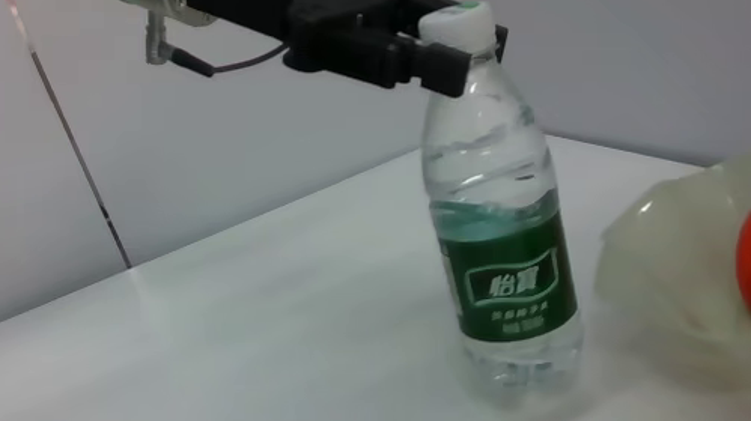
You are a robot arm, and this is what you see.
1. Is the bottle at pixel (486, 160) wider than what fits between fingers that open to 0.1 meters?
No
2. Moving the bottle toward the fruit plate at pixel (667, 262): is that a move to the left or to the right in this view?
Right
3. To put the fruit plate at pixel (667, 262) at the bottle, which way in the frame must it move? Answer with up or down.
Up
